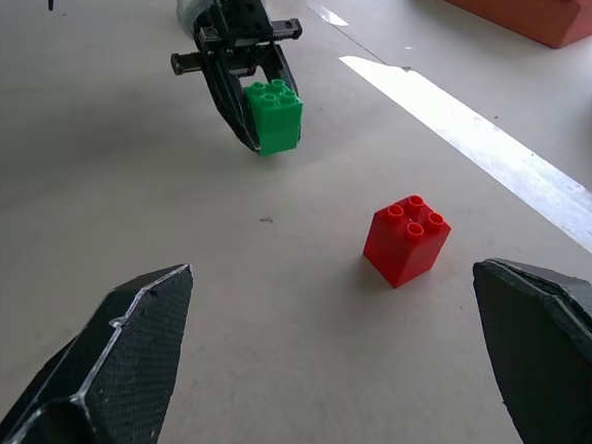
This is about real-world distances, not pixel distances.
d(the spot at pixel <348, 24>, the spot at pixel <563, 190>): 301 millimeters
the spot at pixel <306, 14> depth beyond the spot at pixel <307, 251>: 236 millimeters
the spot at pixel <563, 190> z-depth: 290 millimeters
the spot at pixel <306, 14> to the spot at pixel <307, 251> straight line: 352 millimeters
real distance the spot at pixel <103, 311> to the spot at pixel <273, 31>: 261 millimeters
the spot at pixel <380, 83> z distance from camera: 379 millimeters
the spot at pixel <273, 31> observed depth: 284 millimeters
